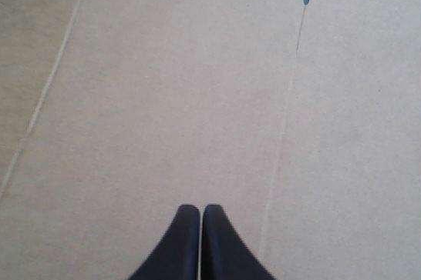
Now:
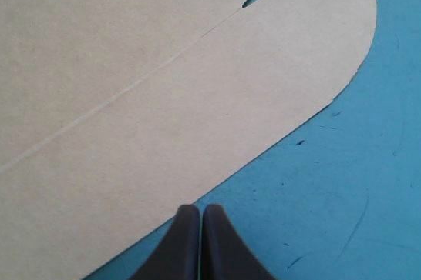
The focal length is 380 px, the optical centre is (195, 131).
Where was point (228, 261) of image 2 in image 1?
on the gripper
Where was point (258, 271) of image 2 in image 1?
on the gripper
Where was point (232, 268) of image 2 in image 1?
on the gripper
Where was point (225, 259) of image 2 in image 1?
on the gripper
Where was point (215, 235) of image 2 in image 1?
on the gripper
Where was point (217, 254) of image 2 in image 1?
on the gripper
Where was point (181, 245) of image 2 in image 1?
on the gripper
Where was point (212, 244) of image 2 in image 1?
on the gripper
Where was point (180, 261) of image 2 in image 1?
on the gripper
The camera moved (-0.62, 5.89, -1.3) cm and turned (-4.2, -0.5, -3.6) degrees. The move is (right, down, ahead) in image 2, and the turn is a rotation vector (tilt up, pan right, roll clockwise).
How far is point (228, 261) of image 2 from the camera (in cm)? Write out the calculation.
Same point in image 1: it moves with the camera, so can't triangulate
Depth by eye ≈ 8.5 cm
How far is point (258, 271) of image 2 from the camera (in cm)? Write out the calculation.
Same point in image 1: it moves with the camera, so can't triangulate
Depth by eye ≈ 8.2 cm
